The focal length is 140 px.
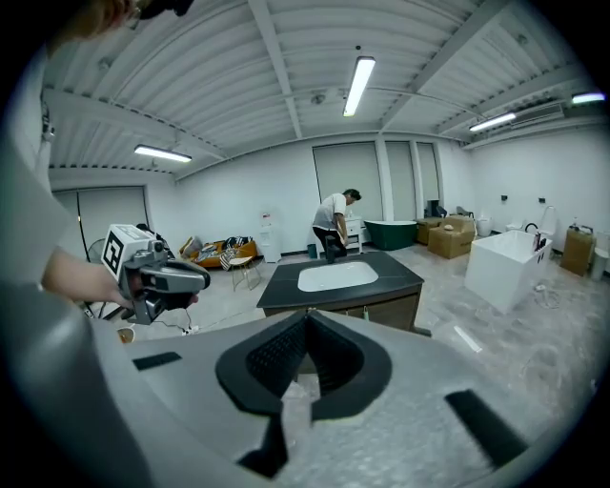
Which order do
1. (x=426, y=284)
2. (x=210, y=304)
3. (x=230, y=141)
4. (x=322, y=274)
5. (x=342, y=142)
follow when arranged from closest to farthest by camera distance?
(x=322, y=274)
(x=426, y=284)
(x=210, y=304)
(x=230, y=141)
(x=342, y=142)

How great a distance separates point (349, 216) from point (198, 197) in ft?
13.584

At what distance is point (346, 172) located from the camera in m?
3.269

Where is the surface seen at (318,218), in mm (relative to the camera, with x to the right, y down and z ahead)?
(168, -316, 2037)

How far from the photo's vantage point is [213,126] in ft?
6.348

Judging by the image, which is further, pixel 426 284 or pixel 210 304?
pixel 210 304

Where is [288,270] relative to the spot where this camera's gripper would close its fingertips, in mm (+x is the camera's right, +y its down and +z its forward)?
(-123, 151, 885)

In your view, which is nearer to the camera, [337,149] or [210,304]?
[210,304]

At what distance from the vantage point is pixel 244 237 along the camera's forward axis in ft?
11.924

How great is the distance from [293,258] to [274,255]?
0.461m

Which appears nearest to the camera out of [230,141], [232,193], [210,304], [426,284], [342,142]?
[426,284]

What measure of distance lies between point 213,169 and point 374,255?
14.235ft

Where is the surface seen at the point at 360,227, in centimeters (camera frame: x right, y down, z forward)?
(116.5, -29.5, 302.1)

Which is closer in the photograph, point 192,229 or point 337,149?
point 337,149

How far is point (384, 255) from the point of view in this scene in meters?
0.963

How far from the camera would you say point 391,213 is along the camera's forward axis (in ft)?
10.756

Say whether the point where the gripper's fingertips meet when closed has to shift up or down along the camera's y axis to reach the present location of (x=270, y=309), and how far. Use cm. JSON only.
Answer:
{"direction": "down", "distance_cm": 26.8}

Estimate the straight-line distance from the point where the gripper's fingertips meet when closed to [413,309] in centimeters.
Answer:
85.7

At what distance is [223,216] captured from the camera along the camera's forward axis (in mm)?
3577

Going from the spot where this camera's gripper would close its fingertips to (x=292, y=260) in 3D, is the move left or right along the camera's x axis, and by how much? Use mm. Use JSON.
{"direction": "left", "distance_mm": 341}

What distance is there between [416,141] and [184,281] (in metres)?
4.835

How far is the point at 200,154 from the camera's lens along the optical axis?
9.355 ft

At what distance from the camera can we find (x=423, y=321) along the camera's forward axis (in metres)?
1.089

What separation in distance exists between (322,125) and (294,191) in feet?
5.417

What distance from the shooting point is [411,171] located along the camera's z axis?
3085 millimetres

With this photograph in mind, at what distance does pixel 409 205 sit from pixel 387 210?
0.732 meters

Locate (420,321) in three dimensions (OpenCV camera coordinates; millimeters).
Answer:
(1126, 801, 1103)
